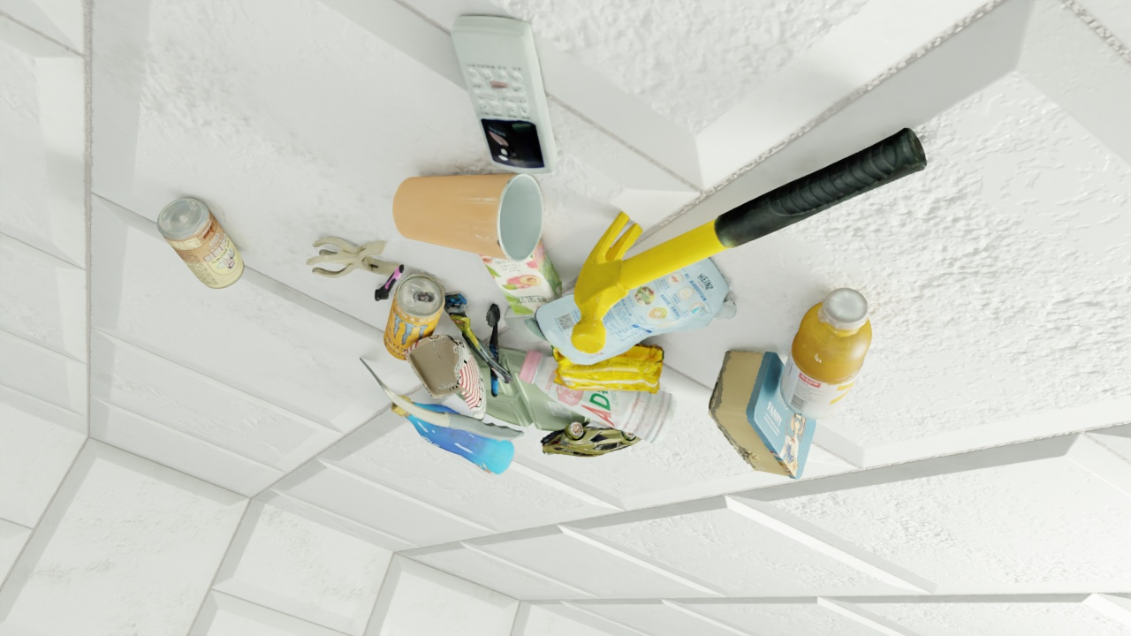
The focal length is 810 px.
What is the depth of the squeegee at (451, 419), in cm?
114.6
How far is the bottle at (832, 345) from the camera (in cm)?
77.8
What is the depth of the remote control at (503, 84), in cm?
62.6
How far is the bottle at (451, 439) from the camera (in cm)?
130.7
